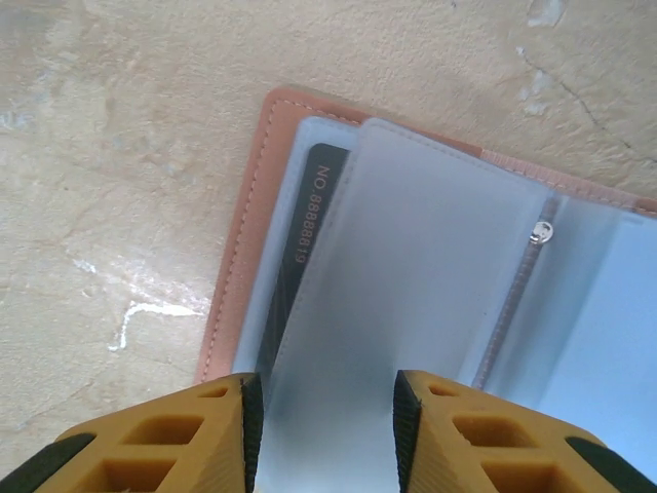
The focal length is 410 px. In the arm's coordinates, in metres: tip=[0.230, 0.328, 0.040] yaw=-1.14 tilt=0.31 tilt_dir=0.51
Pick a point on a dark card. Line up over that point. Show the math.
Dark card: pixel (298, 257)
Going straight down, the gripper lands at: (330, 372)
Error right in the image ~ -0.009 m
Error up in the image ~ 0.028 m
Image right, in the arm's axes = (cos(yaw), sin(yaw)) = (cos(-1.14), sin(-1.14)) = (0.418, -0.909)
Image up, in the arm's axes = (-sin(yaw), cos(yaw)) = (0.909, 0.418)
Move = error right * image right + error up * image up = -0.009 * (0.418, -0.909) + 0.028 * (0.909, 0.418) = (0.022, 0.020) m
Goal = tip + move = (0.230, 0.328) + (0.022, 0.020) = (0.252, 0.348) m
Length of the move = sqrt(0.022**2 + 0.020**2) = 0.030 m
Lined up already (within 0.02 m)? 0.030 >= 0.02, so no
